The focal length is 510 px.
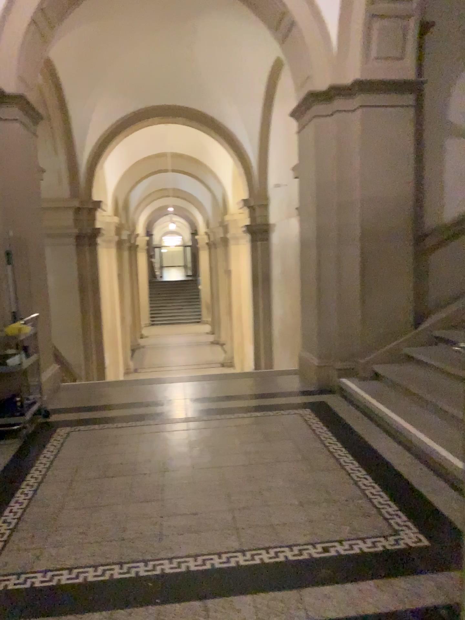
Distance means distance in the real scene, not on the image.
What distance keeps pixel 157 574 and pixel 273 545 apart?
586 millimetres

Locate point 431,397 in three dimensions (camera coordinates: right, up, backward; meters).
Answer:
(1.60, -0.72, -4.12)

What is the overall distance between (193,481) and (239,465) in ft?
1.26

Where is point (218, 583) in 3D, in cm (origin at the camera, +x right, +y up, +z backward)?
(-7, -122, -226)

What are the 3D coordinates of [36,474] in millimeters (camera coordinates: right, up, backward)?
(-1339, -1131, -3469)

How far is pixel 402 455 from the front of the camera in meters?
3.61

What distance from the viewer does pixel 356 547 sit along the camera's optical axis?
8.20ft

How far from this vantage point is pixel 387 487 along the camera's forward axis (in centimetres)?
313

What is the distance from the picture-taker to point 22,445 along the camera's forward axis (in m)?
4.00

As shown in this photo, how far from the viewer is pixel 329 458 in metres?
3.60

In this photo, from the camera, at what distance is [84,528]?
2773mm

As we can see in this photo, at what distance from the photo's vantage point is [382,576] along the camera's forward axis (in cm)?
229

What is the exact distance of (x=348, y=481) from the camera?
321 cm

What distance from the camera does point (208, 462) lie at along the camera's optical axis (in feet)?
11.7

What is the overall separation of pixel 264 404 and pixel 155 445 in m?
1.33
